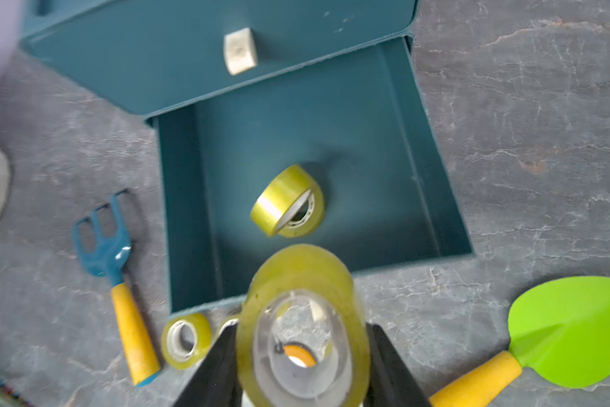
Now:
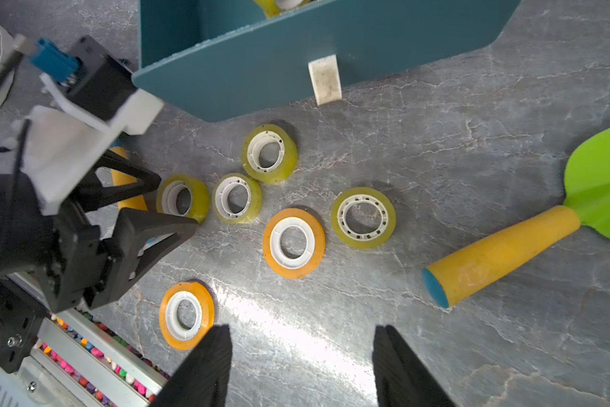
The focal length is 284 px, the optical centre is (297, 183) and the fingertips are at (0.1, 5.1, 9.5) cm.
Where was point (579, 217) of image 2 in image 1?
[521, 364]
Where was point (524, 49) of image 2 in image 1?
[470, 208]
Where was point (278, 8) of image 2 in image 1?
[277, 234]
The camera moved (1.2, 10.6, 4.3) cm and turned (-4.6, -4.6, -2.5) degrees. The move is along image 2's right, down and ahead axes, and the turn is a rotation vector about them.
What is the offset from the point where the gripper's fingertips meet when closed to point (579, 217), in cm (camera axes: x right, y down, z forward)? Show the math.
Same point in image 1: (521, 364)
Lens distortion: small, but non-square pixels can throw off triangulation
Depth by eye ≈ 18.5 cm
Right of the camera = (x − centre x) × depth ÷ focal length = (579 − 297) × 18.5 ÷ 284 = 18.4 cm
Down from the camera = (y − centre y) × depth ÷ focal length = (217 − 183) × 18.5 ÷ 284 = 2.2 cm
From the fingertips = (right, down, depth) − fingertips = (18.4, 2.2, 18.5) − (0.1, 5.1, 9.5) = (18.3, -2.9, 9.0) cm
Is that point where the fingertips would close? no
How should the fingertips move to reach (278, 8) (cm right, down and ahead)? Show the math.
Same point in image 1: (277, 234)
Lens distortion: small, but non-square pixels can throw off triangulation
Depth by eye ≈ 15.8 cm
Right of the camera ≈ -1.1 cm
Down from the camera ≈ -9.1 cm
From the fingertips = (right, down, depth) − fingertips = (-1.1, -9.1, 15.8) − (0.1, 5.1, 9.5) = (-1.2, -14.2, 6.3) cm
Is that point where the fingertips would close? no
